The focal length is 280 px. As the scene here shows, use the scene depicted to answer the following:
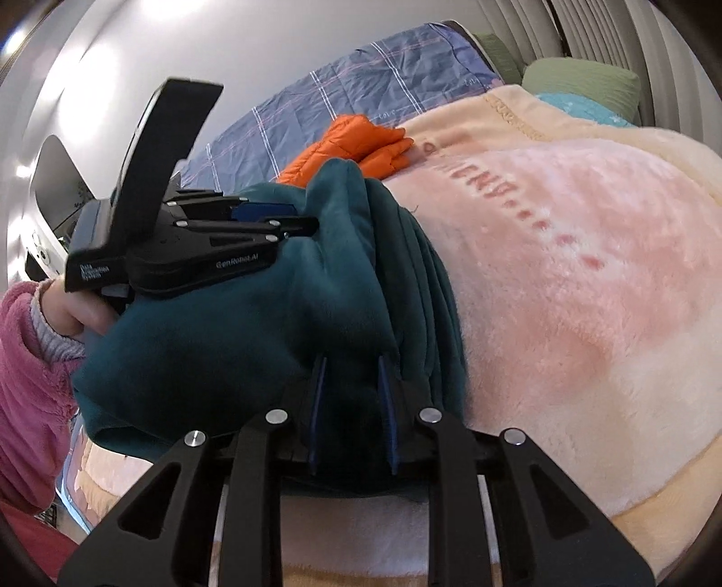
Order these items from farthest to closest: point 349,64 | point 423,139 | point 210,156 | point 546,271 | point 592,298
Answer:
1. point 210,156
2. point 349,64
3. point 423,139
4. point 546,271
5. point 592,298

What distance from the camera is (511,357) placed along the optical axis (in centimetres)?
13.0

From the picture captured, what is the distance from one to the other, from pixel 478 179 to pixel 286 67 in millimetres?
1331

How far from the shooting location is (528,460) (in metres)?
0.054

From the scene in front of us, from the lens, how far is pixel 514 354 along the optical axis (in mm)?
130

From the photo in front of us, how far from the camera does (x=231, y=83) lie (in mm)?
1017

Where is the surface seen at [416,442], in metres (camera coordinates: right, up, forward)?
(0.017, -0.042, 0.071)

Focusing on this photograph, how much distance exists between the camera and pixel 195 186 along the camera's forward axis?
3.943ft

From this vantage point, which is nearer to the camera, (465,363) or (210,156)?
(465,363)

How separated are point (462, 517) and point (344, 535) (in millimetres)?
117

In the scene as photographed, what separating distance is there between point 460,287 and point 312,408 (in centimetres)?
13.4

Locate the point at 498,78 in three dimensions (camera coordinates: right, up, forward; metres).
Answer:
(0.575, 0.894, 0.766)

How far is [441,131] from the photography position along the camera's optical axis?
588 mm

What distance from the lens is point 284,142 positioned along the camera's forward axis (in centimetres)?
106.1

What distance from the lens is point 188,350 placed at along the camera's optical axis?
0.302 feet

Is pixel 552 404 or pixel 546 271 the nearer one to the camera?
pixel 552 404

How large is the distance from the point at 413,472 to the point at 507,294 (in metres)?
0.128
